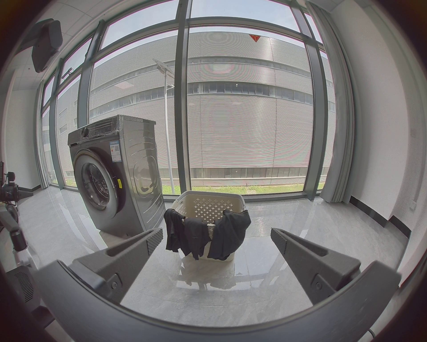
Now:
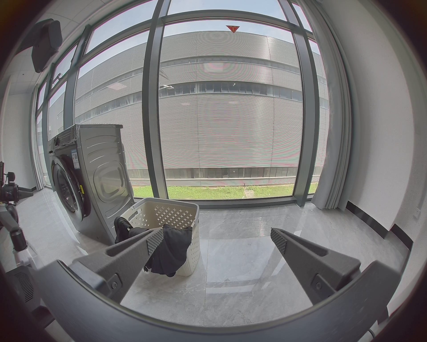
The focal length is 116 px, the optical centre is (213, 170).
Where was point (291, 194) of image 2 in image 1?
[301, 189]
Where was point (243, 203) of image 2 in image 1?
[261, 197]
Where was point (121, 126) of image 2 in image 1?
[154, 123]
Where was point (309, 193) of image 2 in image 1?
[318, 189]
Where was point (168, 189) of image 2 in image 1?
[192, 185]
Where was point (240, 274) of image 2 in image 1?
[273, 254]
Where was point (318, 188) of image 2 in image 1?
[325, 184]
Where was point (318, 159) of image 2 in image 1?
[326, 158]
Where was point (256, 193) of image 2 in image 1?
[272, 189]
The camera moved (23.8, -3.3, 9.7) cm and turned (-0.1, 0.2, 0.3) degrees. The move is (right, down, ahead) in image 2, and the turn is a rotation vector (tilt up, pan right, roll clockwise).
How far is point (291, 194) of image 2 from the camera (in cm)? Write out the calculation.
Same point in image 1: (301, 189)
Lens distortion: too large to triangulate
Estimated depth ≈ 118.8 cm
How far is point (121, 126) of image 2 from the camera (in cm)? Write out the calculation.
Same point in image 1: (154, 123)
Lens distortion: too large to triangulate
Estimated depth ≈ 70.9 cm
